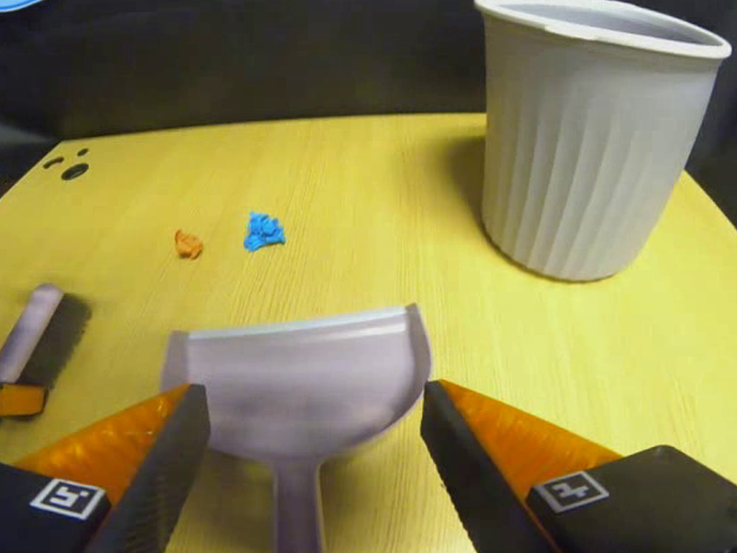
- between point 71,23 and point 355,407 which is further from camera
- Point 71,23.
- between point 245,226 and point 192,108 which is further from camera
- Point 192,108.
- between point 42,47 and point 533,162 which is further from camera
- Point 42,47.
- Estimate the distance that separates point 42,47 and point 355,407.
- Roughly 728 mm.
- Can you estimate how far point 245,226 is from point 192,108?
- Roughly 310 mm.
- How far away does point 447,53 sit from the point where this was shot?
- Roughly 543 mm.
